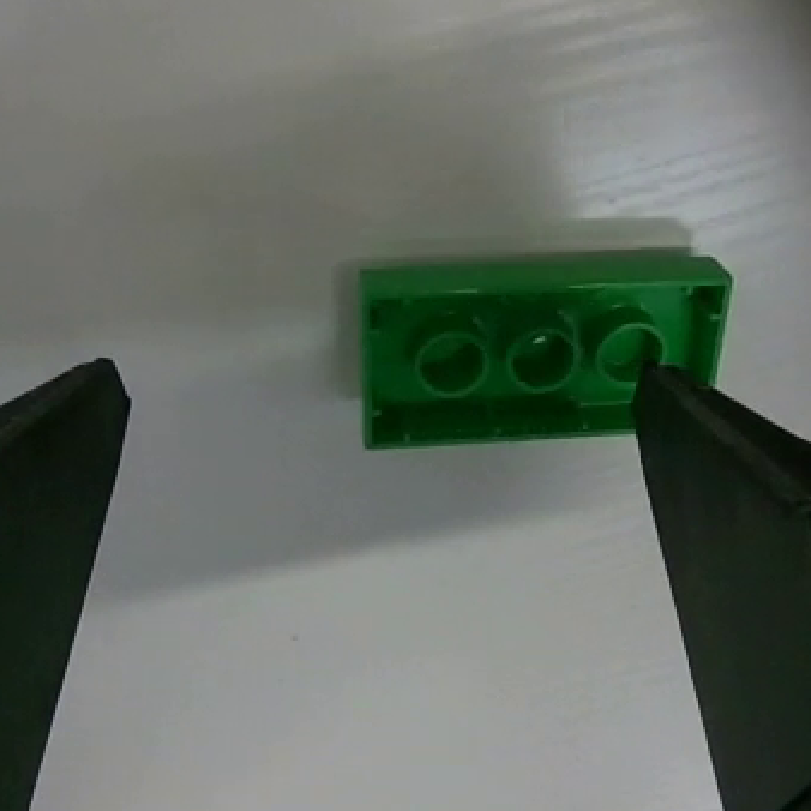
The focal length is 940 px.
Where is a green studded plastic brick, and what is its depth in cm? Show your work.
Pixel: (514, 349)
Edges: (363, 358), (720, 336)
Size in the image = √((720 − 363)² + (358 − 336)²) = 358 px
Actual size ≈ 6.3 cm
Distance = focal length × actual size / size in the image = 940 × 6.3 / 358 = 16.5 cm
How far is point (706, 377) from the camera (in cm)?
17.0
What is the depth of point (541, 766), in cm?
22.6
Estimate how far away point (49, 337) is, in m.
0.164
